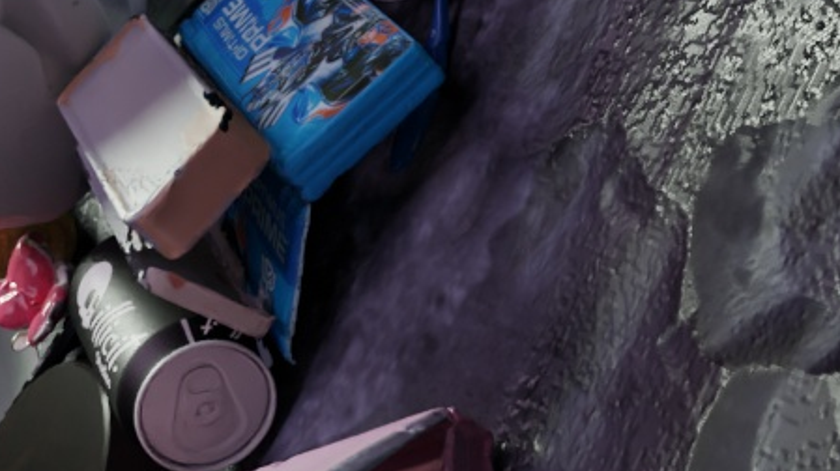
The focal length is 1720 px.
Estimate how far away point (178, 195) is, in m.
0.834
